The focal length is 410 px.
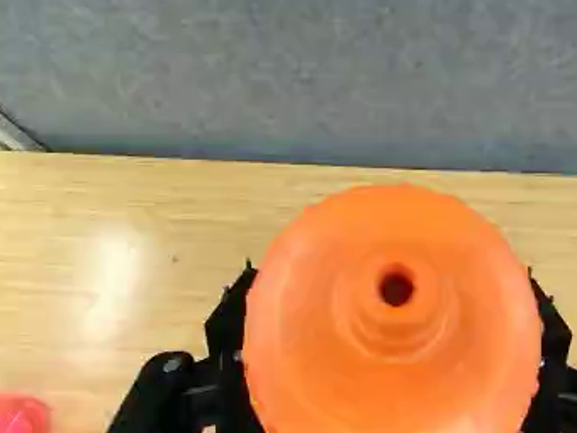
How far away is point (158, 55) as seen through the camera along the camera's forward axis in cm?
37.4

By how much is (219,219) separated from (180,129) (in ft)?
0.365

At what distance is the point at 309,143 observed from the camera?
1.506 feet

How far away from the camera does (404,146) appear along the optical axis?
0.435m

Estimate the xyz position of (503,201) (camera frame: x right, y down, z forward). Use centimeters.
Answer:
(22.7, -1.5, 39.6)

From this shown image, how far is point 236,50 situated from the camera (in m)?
0.350

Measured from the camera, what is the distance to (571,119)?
34.5 centimetres

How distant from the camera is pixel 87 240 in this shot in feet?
1.544

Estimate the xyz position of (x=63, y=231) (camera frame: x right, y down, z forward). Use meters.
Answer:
(-0.224, 0.013, 0.480)

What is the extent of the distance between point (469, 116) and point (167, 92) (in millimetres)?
297

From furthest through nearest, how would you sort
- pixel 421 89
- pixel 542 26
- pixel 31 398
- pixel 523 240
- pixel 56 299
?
1. pixel 56 299
2. pixel 31 398
3. pixel 523 240
4. pixel 421 89
5. pixel 542 26

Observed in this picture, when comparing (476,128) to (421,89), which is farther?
(476,128)

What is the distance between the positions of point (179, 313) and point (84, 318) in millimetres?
87

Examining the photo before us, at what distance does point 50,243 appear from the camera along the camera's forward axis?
0.477 meters

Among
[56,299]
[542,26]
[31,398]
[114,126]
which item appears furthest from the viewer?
[114,126]

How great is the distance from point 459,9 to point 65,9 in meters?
0.302

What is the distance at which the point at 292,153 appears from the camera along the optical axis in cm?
48.3

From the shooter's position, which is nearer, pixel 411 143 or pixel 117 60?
pixel 117 60

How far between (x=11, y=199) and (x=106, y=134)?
0.115 meters

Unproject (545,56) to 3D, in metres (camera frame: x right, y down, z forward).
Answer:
(0.208, -0.131, 0.286)

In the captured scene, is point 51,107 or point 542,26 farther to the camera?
point 51,107

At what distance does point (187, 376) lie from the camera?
0.439 feet

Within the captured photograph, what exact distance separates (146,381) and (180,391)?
0.010m
